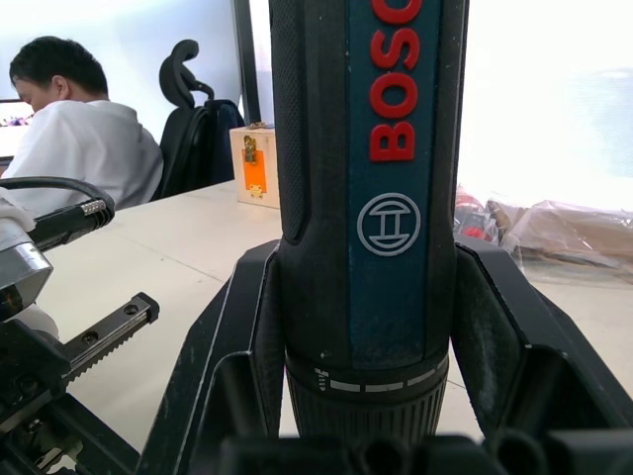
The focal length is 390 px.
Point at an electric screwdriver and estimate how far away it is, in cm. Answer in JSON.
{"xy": [368, 88], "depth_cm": 6.3}
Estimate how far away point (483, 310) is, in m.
0.070
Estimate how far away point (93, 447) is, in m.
0.133
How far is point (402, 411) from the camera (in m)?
0.082
